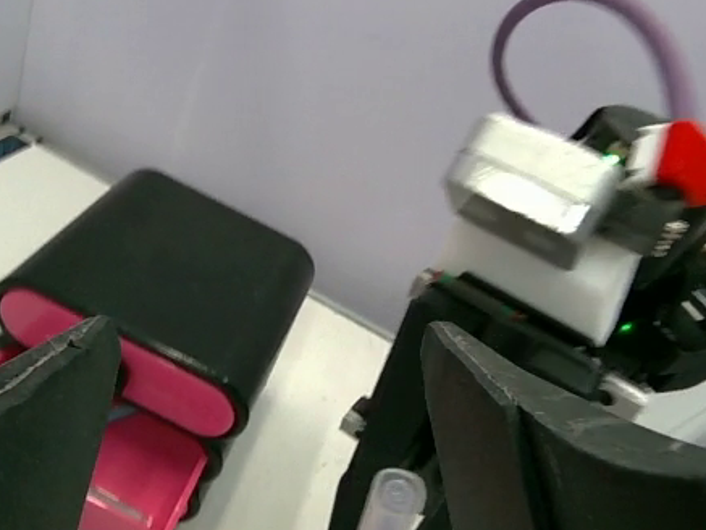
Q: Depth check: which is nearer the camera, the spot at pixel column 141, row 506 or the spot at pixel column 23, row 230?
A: The spot at pixel column 141, row 506
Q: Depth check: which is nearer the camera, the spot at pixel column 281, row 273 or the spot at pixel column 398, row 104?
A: The spot at pixel column 281, row 273
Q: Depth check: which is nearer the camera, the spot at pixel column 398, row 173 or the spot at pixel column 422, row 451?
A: The spot at pixel column 422, row 451
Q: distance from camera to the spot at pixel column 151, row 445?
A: Approx. 46.6 cm
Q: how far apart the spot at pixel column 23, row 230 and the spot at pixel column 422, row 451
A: Approx. 62.1 cm
